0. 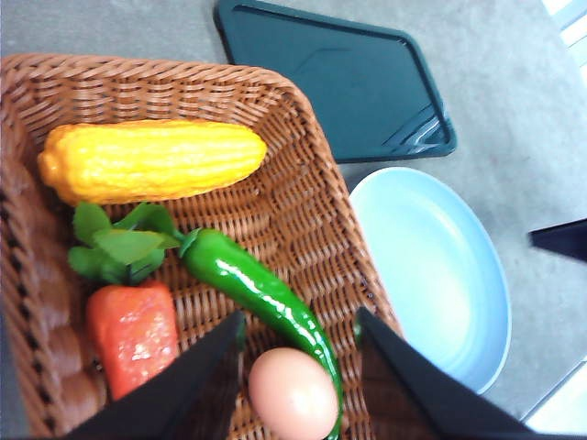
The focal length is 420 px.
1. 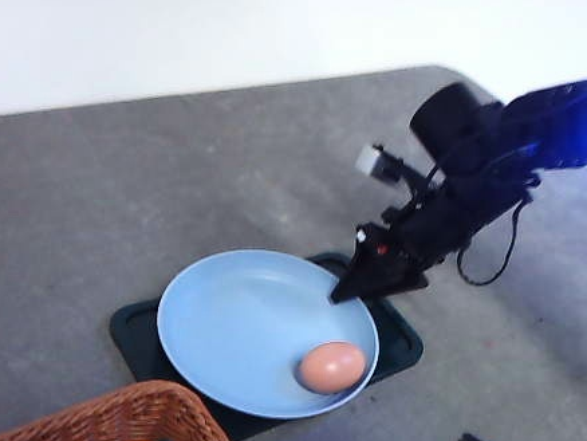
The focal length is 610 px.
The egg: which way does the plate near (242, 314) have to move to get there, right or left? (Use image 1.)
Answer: Right
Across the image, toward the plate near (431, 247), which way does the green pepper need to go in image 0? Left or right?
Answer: Right
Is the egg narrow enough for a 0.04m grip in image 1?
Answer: No
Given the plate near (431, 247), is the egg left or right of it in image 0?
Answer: Left
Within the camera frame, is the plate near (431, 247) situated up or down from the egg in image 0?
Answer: Up
